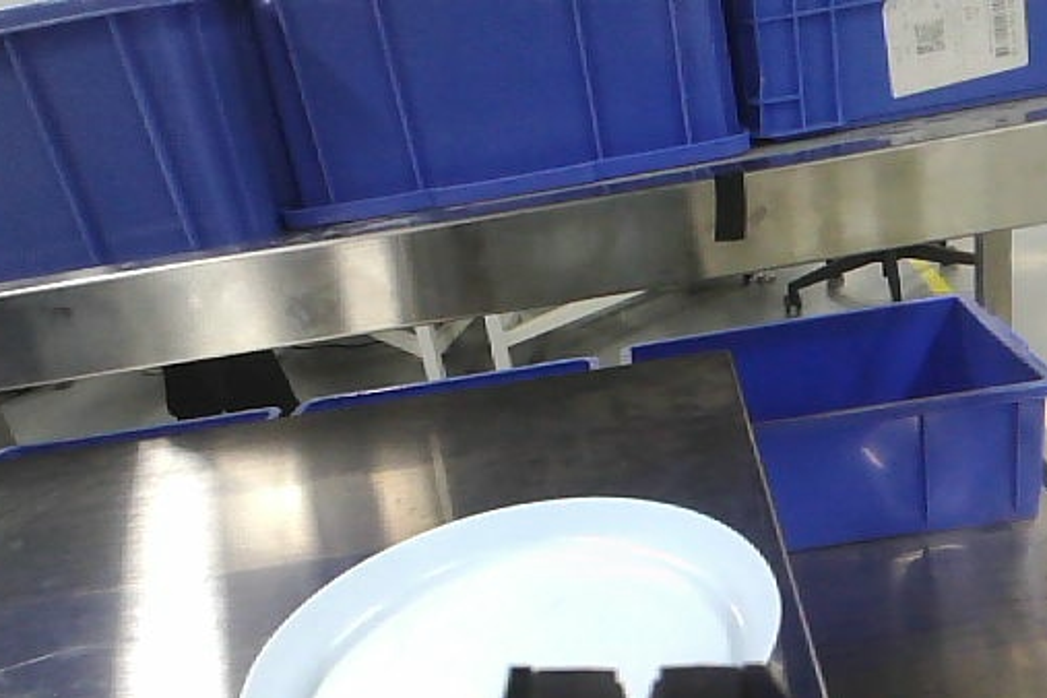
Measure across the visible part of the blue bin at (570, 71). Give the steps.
Real span ≈ 31.7 cm
Edges: (284, 113), (726, 49)
Span in the image = sqrt((726 - 284)^2 + (113 - 49)^2) = 447 px
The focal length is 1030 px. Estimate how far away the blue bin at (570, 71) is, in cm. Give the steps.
Depth = focal length * real span / span in the image = 1030 * 31.7 / 447 = 73.0 cm
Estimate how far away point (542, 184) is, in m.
0.75
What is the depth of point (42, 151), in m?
0.66
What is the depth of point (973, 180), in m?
0.58
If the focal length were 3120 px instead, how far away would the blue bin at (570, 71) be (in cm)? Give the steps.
Depth = focal length * real span / span in the image = 3120 * 31.7 / 447 = 221.3 cm
